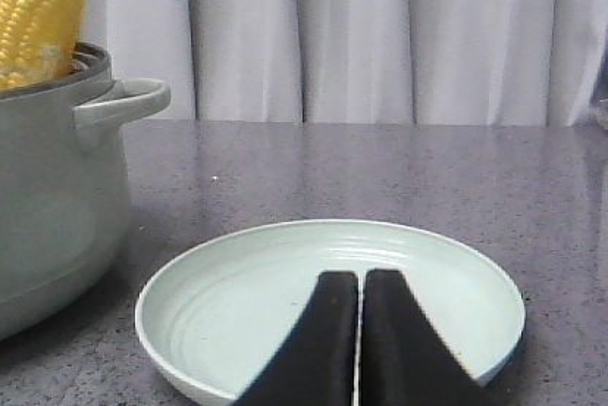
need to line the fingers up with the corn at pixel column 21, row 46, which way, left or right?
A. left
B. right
A. left
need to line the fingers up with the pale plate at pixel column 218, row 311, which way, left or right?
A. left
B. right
A. left
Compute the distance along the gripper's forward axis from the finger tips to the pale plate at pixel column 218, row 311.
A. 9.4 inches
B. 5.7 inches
A. 9.4 inches
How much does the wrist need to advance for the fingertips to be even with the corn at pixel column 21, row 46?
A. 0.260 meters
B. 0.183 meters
A. 0.260 meters
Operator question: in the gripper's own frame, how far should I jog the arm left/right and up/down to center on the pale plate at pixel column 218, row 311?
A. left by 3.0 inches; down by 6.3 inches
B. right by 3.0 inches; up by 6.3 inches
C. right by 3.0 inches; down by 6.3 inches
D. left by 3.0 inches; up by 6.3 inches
A. left by 3.0 inches; down by 6.3 inches
